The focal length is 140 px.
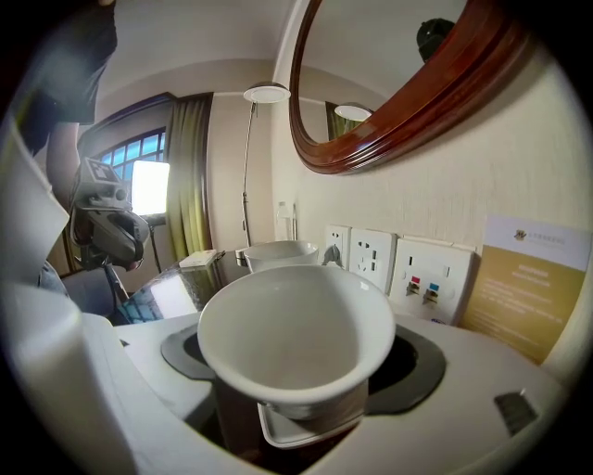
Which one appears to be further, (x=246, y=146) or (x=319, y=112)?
(x=246, y=146)

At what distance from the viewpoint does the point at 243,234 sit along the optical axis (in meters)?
1.201

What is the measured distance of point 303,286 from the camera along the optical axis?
0.106m

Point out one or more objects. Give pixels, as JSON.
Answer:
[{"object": "tray", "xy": [294, 434]}]

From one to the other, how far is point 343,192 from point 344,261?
0.138 metres

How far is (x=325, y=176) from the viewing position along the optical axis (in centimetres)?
32.4

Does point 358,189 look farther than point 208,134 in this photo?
No

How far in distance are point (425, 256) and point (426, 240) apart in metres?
0.017

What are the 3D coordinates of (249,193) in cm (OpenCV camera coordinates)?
(-43.3, -42.1, 116.0)

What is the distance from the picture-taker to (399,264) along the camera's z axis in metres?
0.153

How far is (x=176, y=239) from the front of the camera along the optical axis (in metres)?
1.103

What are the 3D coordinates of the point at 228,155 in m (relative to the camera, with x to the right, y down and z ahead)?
(-0.620, -0.757, 1.044)

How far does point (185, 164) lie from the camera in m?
0.975

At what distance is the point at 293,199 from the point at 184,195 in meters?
1.126

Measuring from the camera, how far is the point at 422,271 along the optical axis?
0.405ft

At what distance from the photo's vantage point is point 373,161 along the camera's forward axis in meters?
0.160

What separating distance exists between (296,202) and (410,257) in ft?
1.595

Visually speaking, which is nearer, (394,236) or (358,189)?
(394,236)
